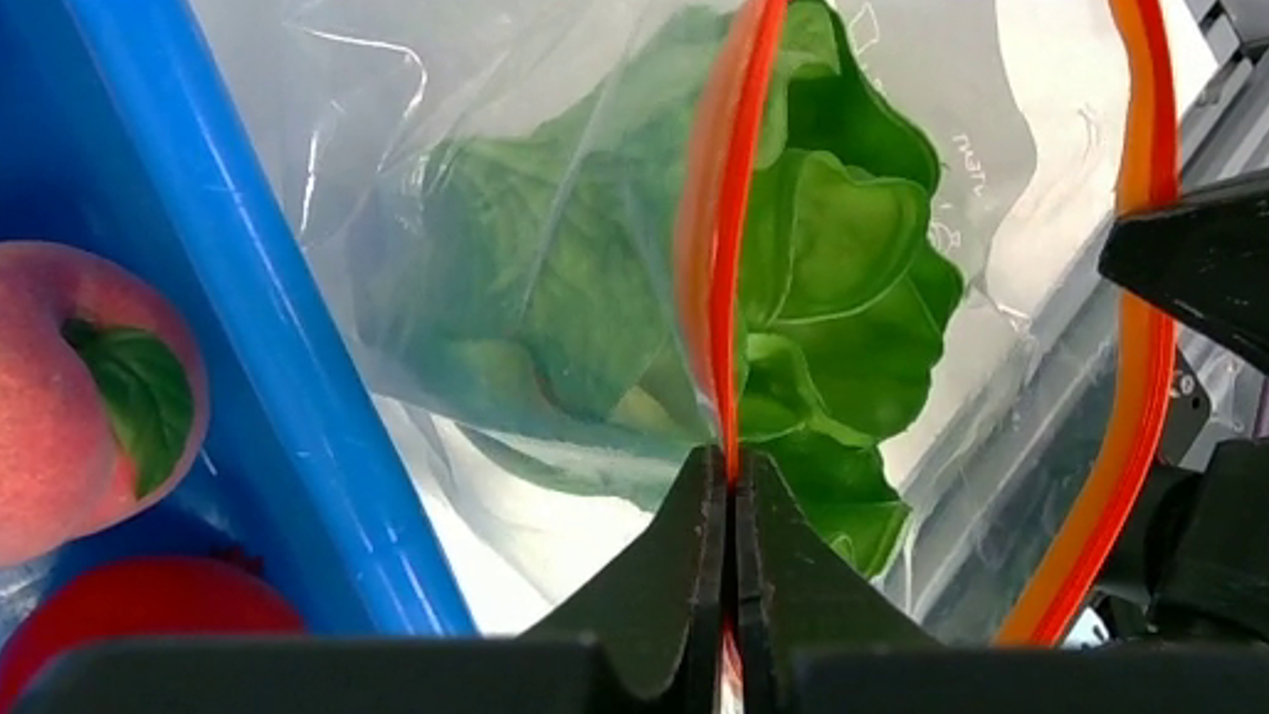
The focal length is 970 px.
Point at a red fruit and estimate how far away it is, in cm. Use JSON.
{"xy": [48, 475], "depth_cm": 20.5}
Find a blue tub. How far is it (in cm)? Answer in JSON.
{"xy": [159, 151], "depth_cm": 17.3}
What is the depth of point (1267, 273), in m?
0.157
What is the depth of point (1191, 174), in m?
0.516
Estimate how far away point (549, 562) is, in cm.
34.3
